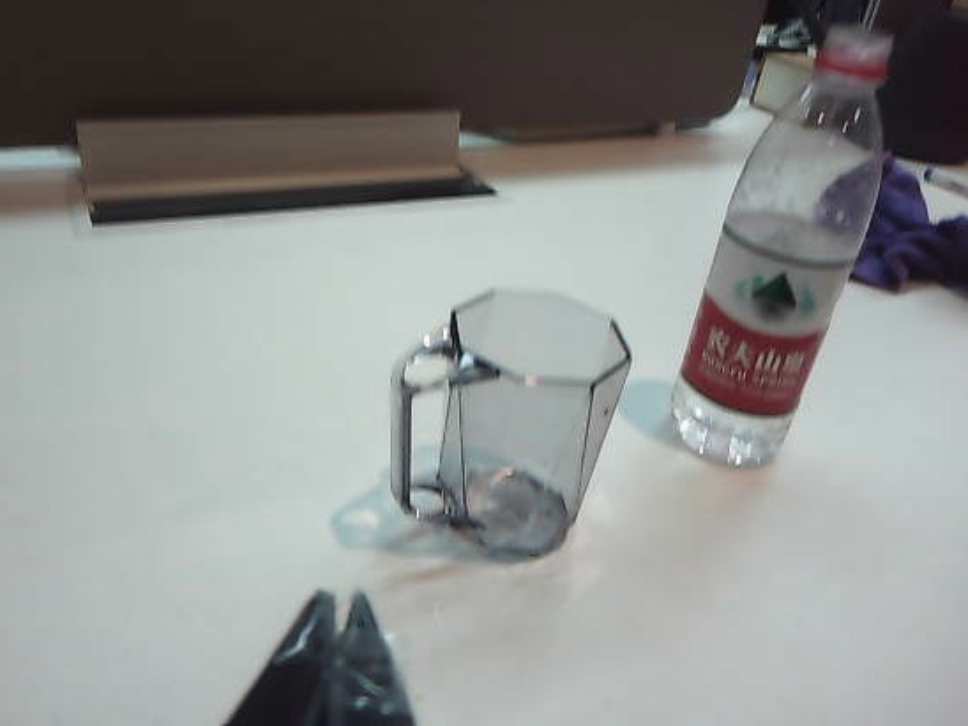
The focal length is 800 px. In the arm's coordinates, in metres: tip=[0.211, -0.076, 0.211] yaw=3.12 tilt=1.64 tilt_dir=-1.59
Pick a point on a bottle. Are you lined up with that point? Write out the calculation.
Bottle: pixel (774, 257)
Where the gripper would land, going straight down: below the image
Gap right in the image ≈ 0.184 m
Gap up in the image ≈ 0.297 m
Image right, in the arm's axes = (cos(yaw), sin(yaw)) = (cos(3.12), sin(3.12)) = (-1.000, 0.022)
Image up, in the arm's axes = (-sin(yaw), cos(yaw)) = (-0.022, -1.000)
Move = gap right · image right + gap up · image up = 0.184 · (-1.000, 0.022) + 0.297 · (-0.022, -1.000) = (-0.191, -0.293) m
Target = tip + move = (0.211, -0.076) + (-0.191, -0.293) = (0.020, -0.369) m
Distance to move = √((-0.191)² + (-0.293)²) = 0.350 m
Lined up (within 0.02 m)? 0.350 ≥ 0.02, so no
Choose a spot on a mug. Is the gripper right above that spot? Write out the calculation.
Mug: pixel (525, 417)
Where the gripper would land, going straight down: below the image
Gap right in the image ≈ 0.058 m
Gap up in the image ≈ 0.211 m
Image right, in the arm's axes = (cos(yaw), sin(yaw)) = (cos(3.12), sin(3.12)) = (-1.000, 0.022)
Image up, in the arm's axes = (-sin(yaw), cos(yaw)) = (-0.022, -1.000)
Move = gap right · image right + gap up · image up = 0.058 · (-1.000, 0.022) + 0.211 · (-0.022, -1.000) = (-0.063, -0.210) m
Target = tip + move = (0.211, -0.076) + (-0.063, -0.210) = (0.148, -0.286) m
Distance to move = √((-0.063)² + (-0.210)²) = 0.219 m
Lined up (within 0.02 m)? 0.219 ≥ 0.02, so no
